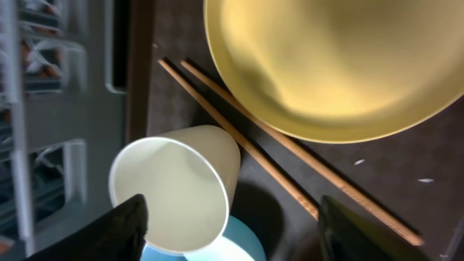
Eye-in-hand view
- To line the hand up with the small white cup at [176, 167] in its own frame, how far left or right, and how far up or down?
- 46 mm to the left, 42 mm down
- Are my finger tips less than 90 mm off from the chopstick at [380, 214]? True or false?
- false
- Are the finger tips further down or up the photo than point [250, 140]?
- down
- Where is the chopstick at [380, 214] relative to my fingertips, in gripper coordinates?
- 121 mm to the right, 69 mm down, 71 mm forward
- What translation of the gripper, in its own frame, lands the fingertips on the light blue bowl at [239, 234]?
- 8 mm to the right, 88 mm down, 68 mm forward
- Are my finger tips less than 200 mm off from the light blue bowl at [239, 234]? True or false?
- true
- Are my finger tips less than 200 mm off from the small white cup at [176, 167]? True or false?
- true
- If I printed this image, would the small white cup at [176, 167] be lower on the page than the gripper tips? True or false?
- false
